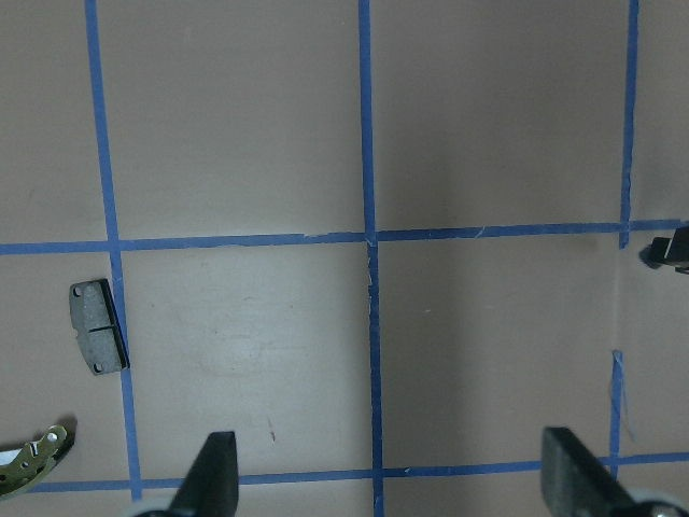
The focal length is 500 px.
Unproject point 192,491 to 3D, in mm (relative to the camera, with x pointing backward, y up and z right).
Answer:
(-113, -53, -36)

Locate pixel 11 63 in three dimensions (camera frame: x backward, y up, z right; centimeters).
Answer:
(-43.6, 17.1, -29.8)

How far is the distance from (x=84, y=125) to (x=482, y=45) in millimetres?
364

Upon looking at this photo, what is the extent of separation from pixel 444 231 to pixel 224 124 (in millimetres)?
224

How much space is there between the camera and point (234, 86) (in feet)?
1.460

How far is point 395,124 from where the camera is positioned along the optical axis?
454mm

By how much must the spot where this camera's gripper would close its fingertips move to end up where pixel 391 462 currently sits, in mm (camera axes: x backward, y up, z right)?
(-339, -147, 30)

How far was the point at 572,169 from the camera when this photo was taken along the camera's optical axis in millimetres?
466

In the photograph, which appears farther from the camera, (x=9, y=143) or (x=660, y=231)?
(x=660, y=231)

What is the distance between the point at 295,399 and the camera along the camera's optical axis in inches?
19.17

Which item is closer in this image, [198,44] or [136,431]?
[198,44]

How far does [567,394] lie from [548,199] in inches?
7.71

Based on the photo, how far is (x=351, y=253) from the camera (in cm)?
46.9

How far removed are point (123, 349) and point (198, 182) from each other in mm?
173

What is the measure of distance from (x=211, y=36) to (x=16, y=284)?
0.955ft

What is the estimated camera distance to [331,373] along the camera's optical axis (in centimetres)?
48.5

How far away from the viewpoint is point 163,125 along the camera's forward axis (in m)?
0.448

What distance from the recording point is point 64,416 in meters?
0.481

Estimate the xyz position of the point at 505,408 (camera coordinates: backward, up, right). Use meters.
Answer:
(-0.496, -0.151, 0.156)

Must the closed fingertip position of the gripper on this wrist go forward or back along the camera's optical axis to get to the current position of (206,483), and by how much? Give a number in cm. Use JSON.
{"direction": "back", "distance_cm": 4.4}

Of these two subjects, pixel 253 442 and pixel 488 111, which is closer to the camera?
pixel 488 111

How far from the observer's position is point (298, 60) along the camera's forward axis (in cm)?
44.4

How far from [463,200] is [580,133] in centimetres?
12.5

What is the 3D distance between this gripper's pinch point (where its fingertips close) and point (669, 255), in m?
0.305

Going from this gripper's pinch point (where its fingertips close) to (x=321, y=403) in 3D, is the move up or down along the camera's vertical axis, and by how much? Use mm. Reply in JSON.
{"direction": "down", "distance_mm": 84}
